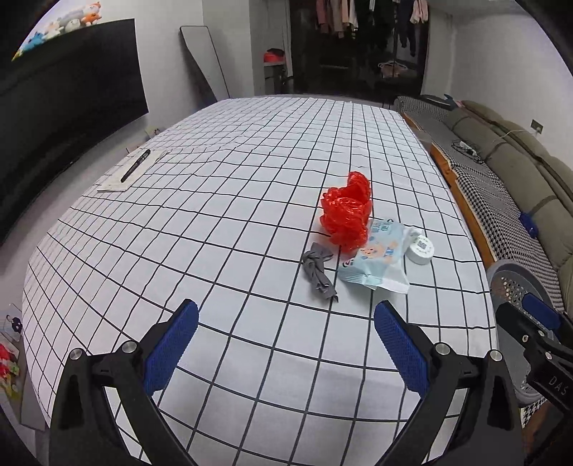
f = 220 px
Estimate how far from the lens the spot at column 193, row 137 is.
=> ~524 mm
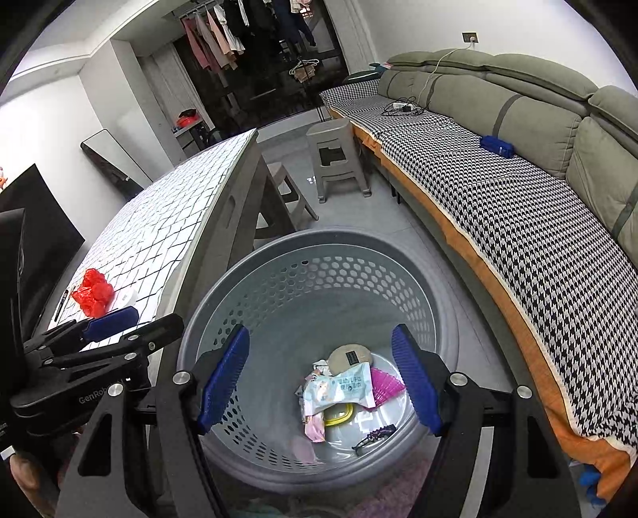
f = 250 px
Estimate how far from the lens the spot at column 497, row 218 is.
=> ~533 mm
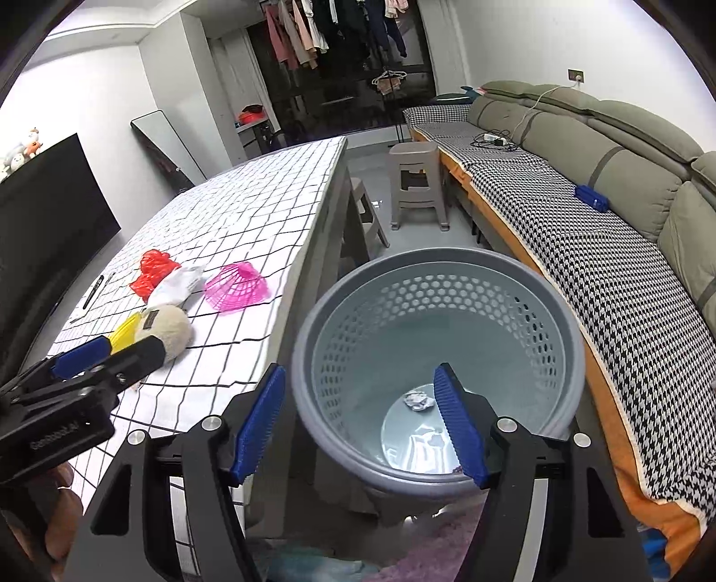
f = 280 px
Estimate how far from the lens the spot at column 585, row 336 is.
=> ~498 mm
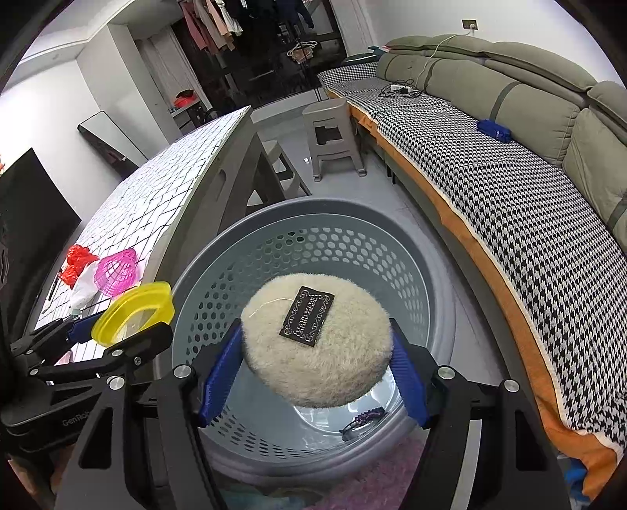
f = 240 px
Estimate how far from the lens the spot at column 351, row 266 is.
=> ~294 mm
